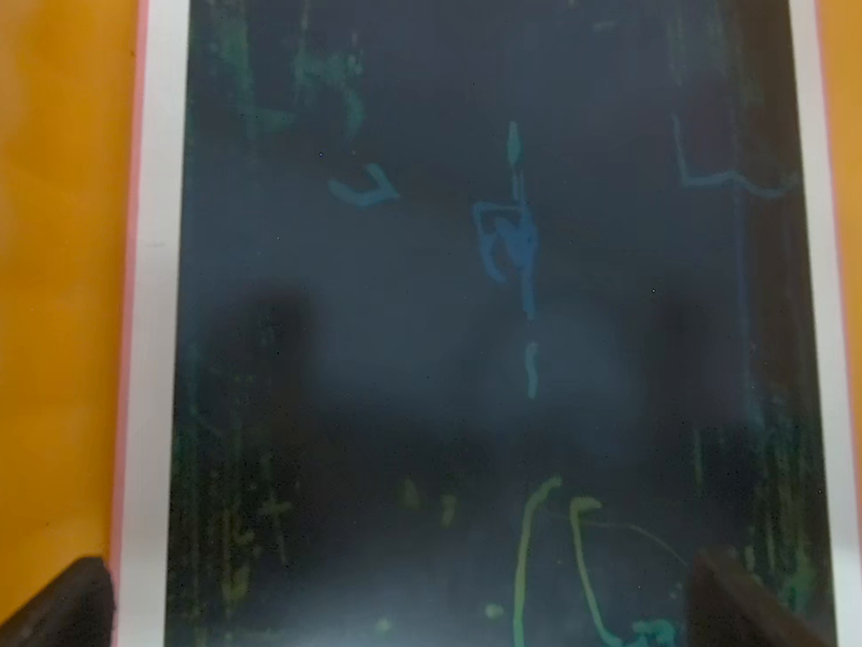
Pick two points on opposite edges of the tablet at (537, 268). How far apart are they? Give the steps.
True size: about 18.0 cm
Opposite edges: (130, 268), (835, 268)
Size in the image = 835 - 130 = 705 px
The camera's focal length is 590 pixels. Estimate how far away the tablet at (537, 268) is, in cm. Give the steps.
Depth = focal length * true size / size in the image = 590 * 18.0 / 705 = 15.1 cm
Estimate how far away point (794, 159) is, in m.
0.16
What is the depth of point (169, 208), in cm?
12.9
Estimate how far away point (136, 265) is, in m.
0.13
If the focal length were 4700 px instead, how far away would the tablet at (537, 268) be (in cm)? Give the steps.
Depth = focal length * true size / size in the image = 4700 * 18.0 / 705 = 120.0 cm
